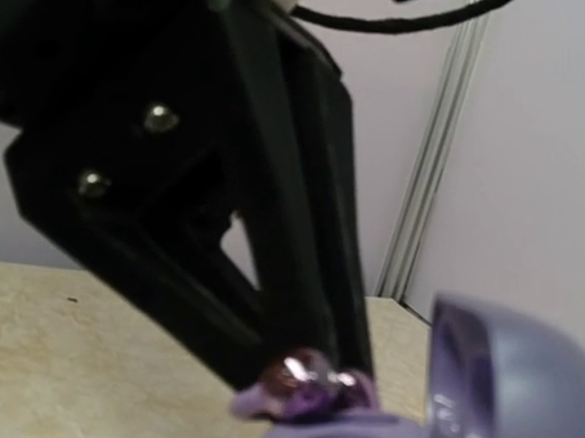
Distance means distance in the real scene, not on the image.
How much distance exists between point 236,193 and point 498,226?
79.6 cm

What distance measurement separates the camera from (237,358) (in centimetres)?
12.4

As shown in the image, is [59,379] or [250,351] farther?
[59,379]

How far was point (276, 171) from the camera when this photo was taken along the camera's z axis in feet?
0.398

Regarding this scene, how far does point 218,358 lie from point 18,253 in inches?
27.88

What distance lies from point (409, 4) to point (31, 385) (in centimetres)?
69.6

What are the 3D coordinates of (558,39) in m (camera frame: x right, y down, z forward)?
(0.347, -0.237, 0.806)

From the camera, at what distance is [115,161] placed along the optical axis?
134mm

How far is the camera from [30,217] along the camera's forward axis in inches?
5.49

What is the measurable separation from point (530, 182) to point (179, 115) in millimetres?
772

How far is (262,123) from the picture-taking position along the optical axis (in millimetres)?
122

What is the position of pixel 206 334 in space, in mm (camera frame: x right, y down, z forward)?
(-17, 22, 127)

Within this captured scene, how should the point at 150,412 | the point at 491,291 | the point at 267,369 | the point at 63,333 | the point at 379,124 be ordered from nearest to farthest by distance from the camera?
1. the point at 267,369
2. the point at 150,412
3. the point at 63,333
4. the point at 491,291
5. the point at 379,124

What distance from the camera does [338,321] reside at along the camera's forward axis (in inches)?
5.30

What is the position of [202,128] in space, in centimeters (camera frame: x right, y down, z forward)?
(-1.7, -1.7, 12.6)

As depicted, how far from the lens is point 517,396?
2.39 inches

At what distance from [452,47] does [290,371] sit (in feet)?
2.979

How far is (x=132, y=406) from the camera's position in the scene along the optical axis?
1.647 ft

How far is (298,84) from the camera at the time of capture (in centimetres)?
15.9

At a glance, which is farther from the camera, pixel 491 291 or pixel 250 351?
pixel 491 291

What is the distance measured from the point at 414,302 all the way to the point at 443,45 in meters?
0.393

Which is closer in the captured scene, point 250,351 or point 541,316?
point 250,351

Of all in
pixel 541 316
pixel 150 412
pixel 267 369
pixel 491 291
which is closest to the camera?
pixel 267 369
